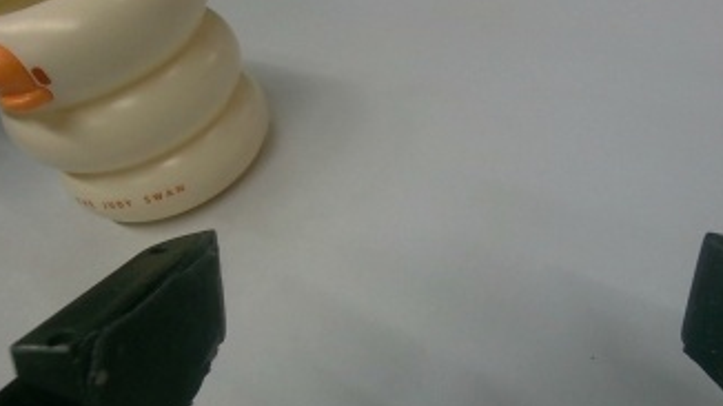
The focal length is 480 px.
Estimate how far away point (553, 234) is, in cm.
17.8
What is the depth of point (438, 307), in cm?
16.9
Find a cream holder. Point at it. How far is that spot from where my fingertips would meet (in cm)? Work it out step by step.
Where the fingertips would meet: at (441, 251), depth ~ 11.2 cm
Cream holder: at (100, 54), depth ~ 16.2 cm
Ahead = object depth - fingertip depth = 16.2 - 11.2 = 5.0 cm
Right of the fingertips ~ -11.1 cm
Down from the fingertips ~ -6.4 cm
Straight-line distance = sqrt(ahead**2 + right**2 + down**2) = sqrt(5.0**2 + (-11.1)**2 + (-6.4)**2) = 13.8 cm
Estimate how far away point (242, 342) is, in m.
0.175
